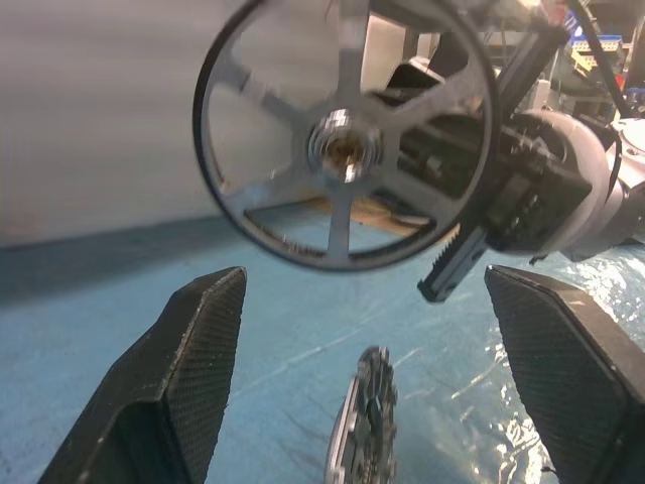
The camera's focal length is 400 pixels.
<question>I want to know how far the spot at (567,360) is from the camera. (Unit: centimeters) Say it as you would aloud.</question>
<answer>Seven centimetres.</answer>
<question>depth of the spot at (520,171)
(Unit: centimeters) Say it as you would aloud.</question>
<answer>Fourteen centimetres.</answer>
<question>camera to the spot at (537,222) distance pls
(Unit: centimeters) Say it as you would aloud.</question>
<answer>Fourteen centimetres.</answer>
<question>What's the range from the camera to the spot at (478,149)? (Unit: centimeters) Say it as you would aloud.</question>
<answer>Thirteen centimetres.</answer>
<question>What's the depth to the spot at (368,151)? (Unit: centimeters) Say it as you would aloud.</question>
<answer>Eleven centimetres.</answer>
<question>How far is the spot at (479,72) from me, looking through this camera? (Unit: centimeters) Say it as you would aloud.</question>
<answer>Ten centimetres.</answer>
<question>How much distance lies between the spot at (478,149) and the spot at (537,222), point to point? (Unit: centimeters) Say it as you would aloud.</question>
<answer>Four centimetres.</answer>
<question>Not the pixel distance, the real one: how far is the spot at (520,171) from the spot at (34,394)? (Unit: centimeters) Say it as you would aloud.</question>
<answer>Thirty-five centimetres.</answer>
